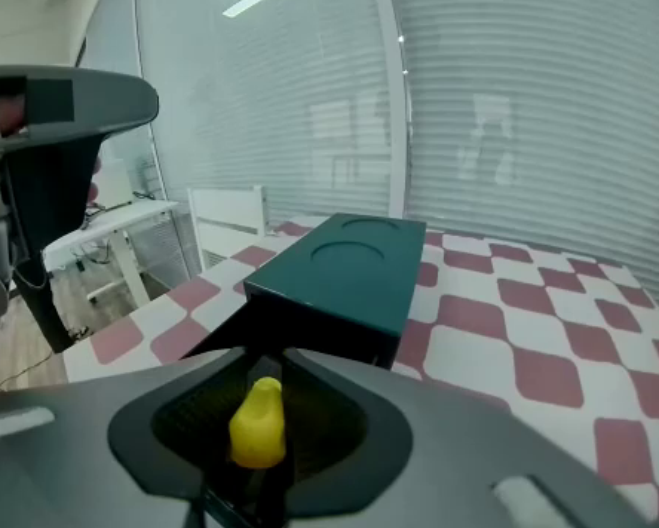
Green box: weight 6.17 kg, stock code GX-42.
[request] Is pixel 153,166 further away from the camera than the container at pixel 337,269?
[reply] yes
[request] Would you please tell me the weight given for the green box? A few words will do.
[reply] It is 6.17 kg.
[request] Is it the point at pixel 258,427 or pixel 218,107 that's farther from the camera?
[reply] pixel 218,107
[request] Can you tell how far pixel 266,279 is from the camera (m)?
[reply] 0.202 m
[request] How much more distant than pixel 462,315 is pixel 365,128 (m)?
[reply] 0.189 m
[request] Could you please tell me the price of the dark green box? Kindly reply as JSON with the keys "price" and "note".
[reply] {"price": null, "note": "The price cannot be determined from the photo."}
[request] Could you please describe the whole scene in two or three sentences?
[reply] A gripper at the bottom of the view has a small yellow object between its jaws, in front of a dark green box on a table with a pink and white checkered cover. A white chair and a white desk stand to the left. Behind the table are large panels with horizontal blinds.
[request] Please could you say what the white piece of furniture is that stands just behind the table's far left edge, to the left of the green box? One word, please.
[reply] Chair
